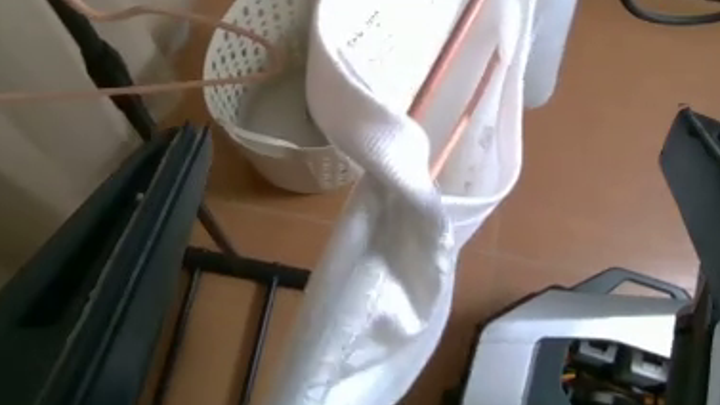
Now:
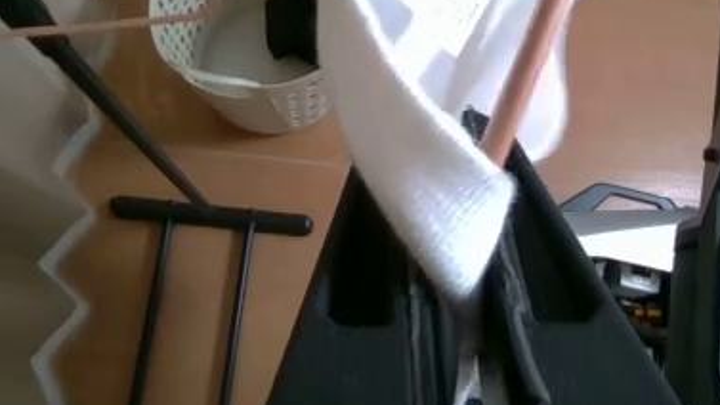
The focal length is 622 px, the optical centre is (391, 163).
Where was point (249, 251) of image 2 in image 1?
[270, 304]
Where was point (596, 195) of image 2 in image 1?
[612, 279]
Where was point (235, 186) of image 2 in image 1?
[264, 240]
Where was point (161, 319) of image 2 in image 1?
[179, 363]
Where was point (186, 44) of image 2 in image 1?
[232, 103]
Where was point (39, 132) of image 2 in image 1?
[89, 173]
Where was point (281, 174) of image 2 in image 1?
[309, 232]
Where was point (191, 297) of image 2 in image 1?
[211, 343]
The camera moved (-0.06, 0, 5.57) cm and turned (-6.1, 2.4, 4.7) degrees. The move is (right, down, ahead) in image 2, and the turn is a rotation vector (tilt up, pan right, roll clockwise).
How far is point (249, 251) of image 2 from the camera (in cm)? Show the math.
Same point in image 1: (270, 304)
Lens distortion: small
Corrected for the turn = (270, 304) rotated by (6.1, -2.4, -4.7) degrees = (254, 247)
Disparity in x = 254 - 249 = 5 px, too small to triangulate
Depth by eye ≈ 125.4 cm
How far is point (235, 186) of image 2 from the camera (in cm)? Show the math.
Same point in image 1: (264, 240)
Lens distortion: small
Corrected for the turn = (264, 240) rotated by (6.1, -2.4, -4.7) degrees = (242, 185)
Disparity in x = 242 - 235 = 7 px, too small to triangulate
Depth by eye ≈ 131.7 cm
